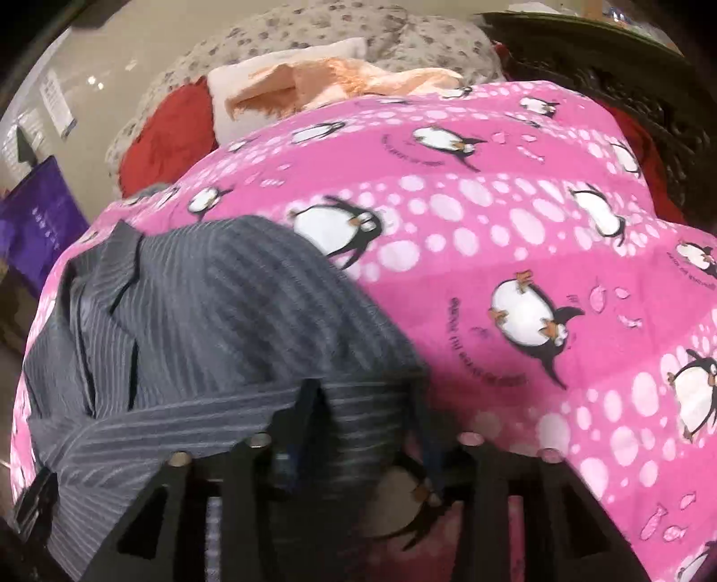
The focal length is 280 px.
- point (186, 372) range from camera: 4.0 inches.
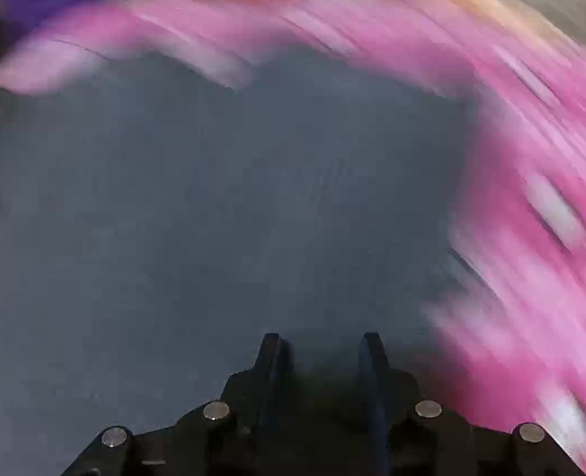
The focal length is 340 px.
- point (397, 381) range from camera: 3.5 inches.
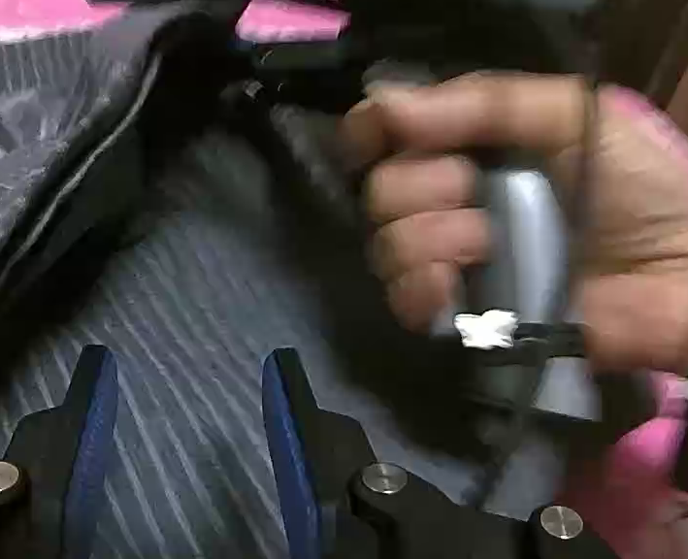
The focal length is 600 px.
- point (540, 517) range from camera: 3.0 inches.
